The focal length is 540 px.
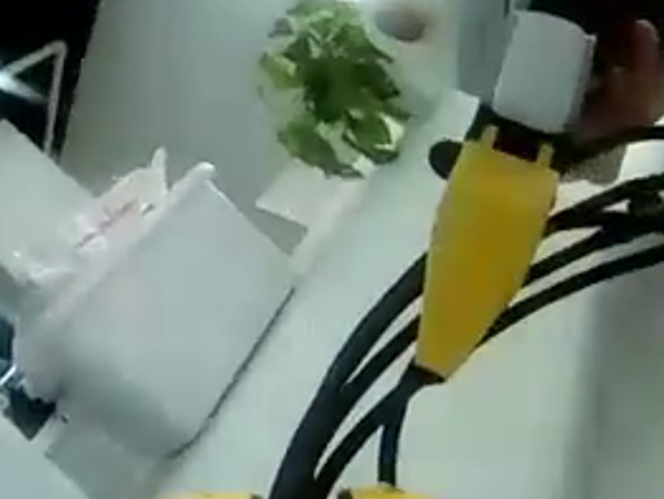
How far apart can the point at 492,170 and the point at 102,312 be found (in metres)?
0.60

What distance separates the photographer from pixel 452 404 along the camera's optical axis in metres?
0.21

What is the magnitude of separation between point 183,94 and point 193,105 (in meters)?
0.09

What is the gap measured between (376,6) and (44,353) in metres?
0.60

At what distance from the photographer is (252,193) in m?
3.40

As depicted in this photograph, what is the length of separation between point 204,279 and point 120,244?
130 millimetres

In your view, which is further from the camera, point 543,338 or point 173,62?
point 173,62

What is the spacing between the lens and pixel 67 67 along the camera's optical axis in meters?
3.25

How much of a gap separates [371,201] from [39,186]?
262.6 cm

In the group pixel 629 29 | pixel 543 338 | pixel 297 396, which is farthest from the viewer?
pixel 297 396

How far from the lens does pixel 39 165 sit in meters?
2.81

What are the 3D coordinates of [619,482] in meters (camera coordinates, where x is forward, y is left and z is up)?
(0.110, -0.072, -0.058)

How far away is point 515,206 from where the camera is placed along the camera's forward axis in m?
0.12

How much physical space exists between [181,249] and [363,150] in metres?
0.37

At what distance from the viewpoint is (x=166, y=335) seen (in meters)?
0.66

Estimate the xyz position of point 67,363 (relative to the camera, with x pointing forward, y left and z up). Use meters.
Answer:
(0.602, 0.330, -0.146)

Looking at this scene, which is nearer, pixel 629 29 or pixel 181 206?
pixel 629 29

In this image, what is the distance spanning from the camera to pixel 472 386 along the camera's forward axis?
8.22 inches

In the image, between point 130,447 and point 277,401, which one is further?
point 130,447

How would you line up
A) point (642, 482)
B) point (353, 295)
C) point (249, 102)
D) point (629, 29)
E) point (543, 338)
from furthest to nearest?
point (249, 102), point (353, 295), point (543, 338), point (629, 29), point (642, 482)

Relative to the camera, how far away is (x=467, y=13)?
0.585ft

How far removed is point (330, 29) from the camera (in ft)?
2.81

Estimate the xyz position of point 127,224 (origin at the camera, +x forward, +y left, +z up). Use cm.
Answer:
(76.6, 30.7, 3.7)
